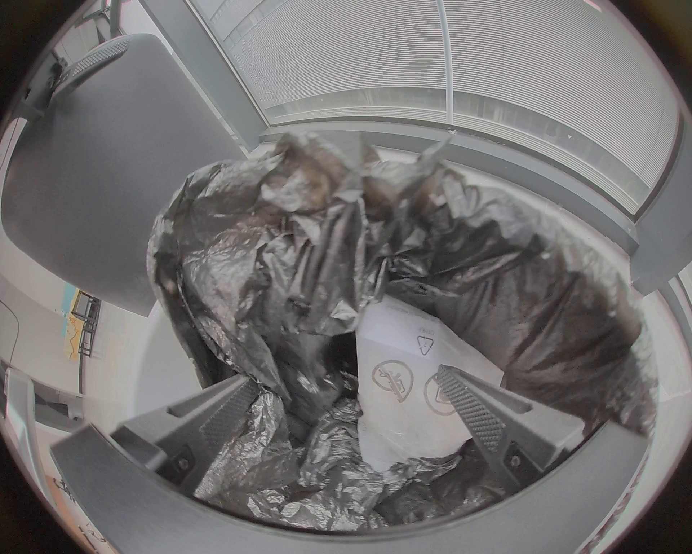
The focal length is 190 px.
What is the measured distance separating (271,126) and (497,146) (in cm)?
99.4

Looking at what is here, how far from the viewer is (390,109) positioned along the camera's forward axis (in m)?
0.416

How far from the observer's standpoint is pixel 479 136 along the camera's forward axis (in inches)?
12.50

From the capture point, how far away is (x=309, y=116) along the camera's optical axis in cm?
60.0

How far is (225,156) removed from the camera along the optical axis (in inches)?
7.26

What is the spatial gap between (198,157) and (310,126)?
0.628 metres

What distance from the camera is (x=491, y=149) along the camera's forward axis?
0.968ft

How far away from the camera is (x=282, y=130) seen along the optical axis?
685 mm

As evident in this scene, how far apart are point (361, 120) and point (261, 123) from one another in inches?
24.04

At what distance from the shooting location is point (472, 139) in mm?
321

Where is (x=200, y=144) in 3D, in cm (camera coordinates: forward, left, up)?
(14.5, 15.9, 14.7)

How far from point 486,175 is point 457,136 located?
0.119 meters

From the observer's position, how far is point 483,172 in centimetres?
32.9

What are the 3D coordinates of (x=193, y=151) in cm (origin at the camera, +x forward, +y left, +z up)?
(13.7, 15.9, 13.2)

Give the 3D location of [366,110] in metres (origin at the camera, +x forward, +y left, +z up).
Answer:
(0.460, -0.065, 0.518)

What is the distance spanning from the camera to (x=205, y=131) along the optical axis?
0.488ft
